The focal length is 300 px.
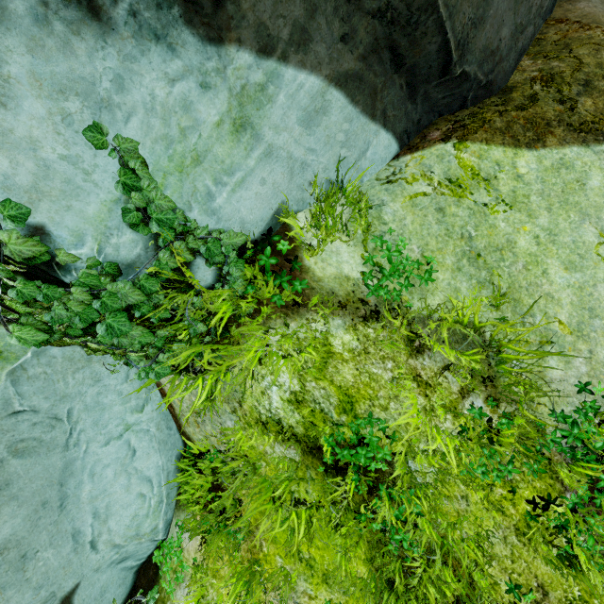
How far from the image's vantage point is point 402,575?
7.86 feet

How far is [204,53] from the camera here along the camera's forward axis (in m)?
1.92

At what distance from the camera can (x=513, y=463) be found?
2258mm

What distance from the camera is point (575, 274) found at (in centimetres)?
232

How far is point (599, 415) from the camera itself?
215cm

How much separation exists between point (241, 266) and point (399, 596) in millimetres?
2872

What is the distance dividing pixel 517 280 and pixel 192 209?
8.33 ft

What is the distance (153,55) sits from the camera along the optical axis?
6.13ft

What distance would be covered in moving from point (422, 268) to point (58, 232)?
258 cm

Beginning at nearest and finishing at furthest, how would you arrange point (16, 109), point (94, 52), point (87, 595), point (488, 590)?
point (16, 109) → point (94, 52) → point (488, 590) → point (87, 595)

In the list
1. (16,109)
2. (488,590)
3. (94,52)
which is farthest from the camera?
(488,590)

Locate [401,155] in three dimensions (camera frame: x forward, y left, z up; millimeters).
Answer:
(2775, -915, 1349)

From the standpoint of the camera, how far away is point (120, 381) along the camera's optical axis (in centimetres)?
289

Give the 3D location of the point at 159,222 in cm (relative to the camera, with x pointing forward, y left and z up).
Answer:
(202, 95, 53)

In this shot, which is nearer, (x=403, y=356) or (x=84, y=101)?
(x=84, y=101)

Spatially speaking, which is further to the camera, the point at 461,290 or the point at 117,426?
the point at 117,426

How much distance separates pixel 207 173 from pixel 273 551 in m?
3.37

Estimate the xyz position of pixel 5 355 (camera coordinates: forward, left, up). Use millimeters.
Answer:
(2223, 2184, -392)

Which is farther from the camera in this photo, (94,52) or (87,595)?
(87,595)

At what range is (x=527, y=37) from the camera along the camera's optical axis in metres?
2.62

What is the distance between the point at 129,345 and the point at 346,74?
2.51 m

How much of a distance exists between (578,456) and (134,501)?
388 cm

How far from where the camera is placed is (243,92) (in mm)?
2051
